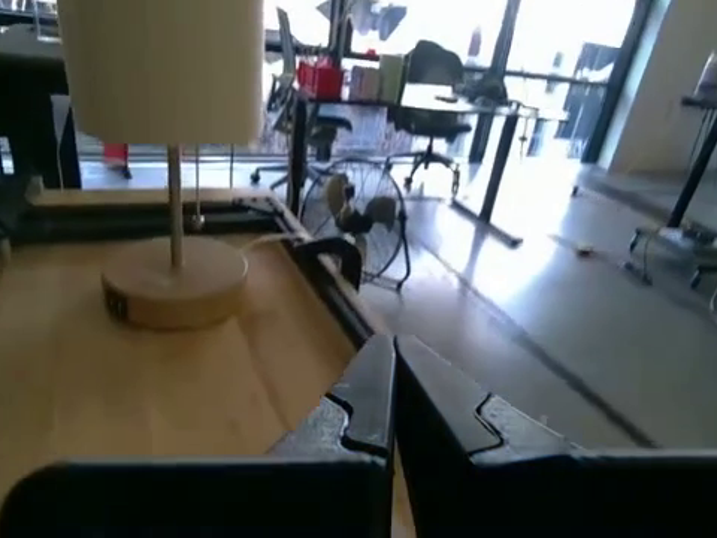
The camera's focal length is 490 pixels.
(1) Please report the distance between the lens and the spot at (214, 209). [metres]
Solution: 0.670 metres.
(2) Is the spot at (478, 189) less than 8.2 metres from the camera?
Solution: Yes.
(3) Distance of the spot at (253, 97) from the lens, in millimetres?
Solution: 405 millimetres.
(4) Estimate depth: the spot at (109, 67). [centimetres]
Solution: 34.7 centimetres.
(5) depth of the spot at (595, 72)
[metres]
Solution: 4.706 metres.
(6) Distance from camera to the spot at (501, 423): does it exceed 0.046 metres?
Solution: Yes.
